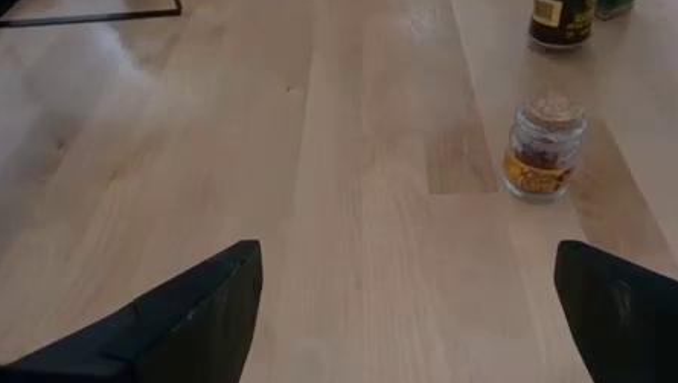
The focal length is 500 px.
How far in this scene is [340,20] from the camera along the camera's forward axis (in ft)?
1.490

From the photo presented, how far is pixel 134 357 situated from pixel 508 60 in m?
0.384

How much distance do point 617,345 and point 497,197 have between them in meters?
0.215

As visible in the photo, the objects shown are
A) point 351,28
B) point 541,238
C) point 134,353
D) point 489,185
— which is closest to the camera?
point 134,353

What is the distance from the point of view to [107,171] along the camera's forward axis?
0.343 m

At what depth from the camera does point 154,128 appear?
370 mm

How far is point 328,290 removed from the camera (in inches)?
10.28

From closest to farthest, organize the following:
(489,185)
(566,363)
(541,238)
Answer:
1. (566,363)
2. (541,238)
3. (489,185)

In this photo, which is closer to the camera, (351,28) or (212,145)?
(212,145)

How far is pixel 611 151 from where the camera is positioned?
1.011 ft

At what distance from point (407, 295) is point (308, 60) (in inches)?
9.33

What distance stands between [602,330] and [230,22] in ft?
1.489

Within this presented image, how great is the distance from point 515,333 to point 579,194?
0.104 meters

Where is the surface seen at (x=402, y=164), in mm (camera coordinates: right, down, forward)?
(42, -18, 319)

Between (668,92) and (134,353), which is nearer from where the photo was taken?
(134,353)

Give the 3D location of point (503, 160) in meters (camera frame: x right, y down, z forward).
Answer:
(0.101, -0.019, 0.298)

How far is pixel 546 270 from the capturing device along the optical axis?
25.5 centimetres

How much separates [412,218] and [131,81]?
27.3 cm

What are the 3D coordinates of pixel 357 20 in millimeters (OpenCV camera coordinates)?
(17, -158, 452)

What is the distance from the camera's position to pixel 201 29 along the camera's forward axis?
466mm

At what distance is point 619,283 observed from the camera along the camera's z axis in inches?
3.23

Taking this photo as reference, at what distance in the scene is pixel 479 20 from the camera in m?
0.432

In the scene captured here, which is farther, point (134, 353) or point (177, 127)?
point (177, 127)
